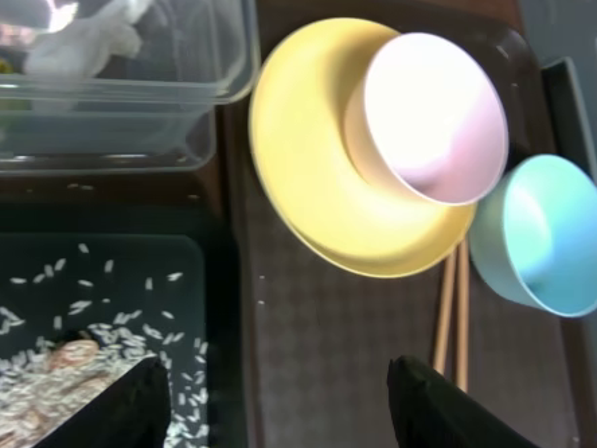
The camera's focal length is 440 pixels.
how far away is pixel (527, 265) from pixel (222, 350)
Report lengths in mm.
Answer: 268
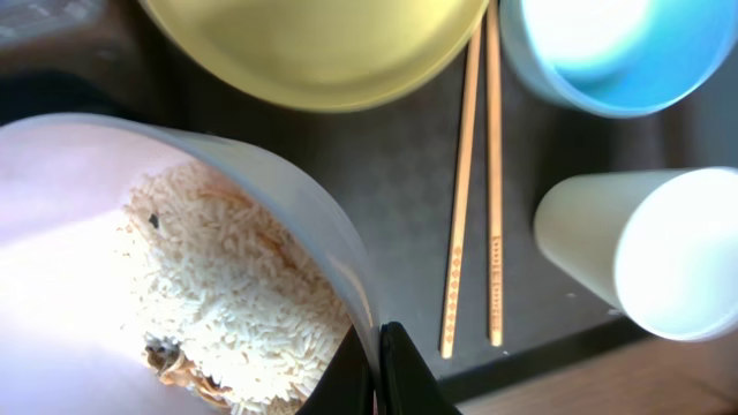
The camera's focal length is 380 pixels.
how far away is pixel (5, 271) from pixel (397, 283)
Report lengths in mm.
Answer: 177
